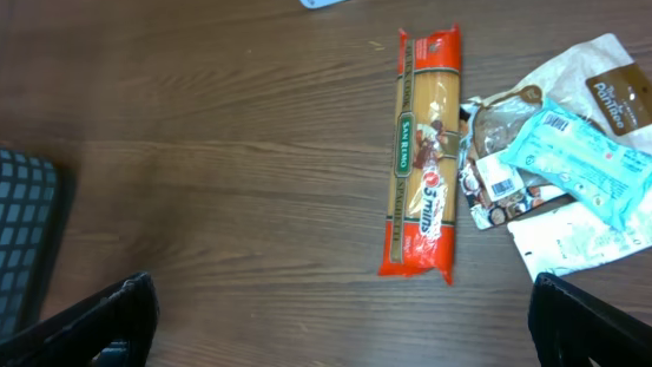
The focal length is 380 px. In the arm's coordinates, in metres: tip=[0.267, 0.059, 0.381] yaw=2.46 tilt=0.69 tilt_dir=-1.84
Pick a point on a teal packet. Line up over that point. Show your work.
Teal packet: at (603, 171)
Spot straight below the gripper: (445, 244)
Error right in the picture ≈ 0.155 m
Error up in the picture ≈ 0.071 m
Picture right, in the arm's axes = (cos(yaw), sin(yaw)) = (cos(2.46), sin(2.46)) = (-0.777, 0.630)
Picture up, in the arm's axes = (-sin(yaw), cos(yaw)) = (-0.630, -0.777)
Move = error right × picture right + error up × picture up = 0.155 × (-0.777, 0.630) + 0.071 × (-0.630, -0.777) = (-0.165, 0.042) m
Goal = tip + move = (0.267, 0.059) + (-0.165, 0.042) = (0.102, 0.101) m
Length of the move = √((-0.165)² + 0.042²) = 0.170 m
Lined up to begin with (within 0.02 m)? 0.170 ≥ 0.02, so no
